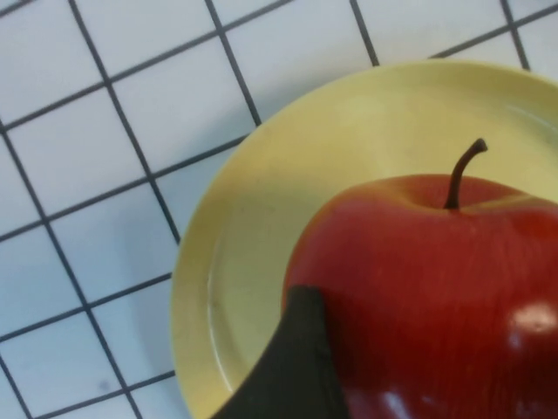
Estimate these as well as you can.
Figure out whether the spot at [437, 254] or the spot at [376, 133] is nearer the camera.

the spot at [437, 254]

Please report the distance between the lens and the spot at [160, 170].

21.1 centimeters

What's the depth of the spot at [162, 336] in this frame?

22.3 centimeters

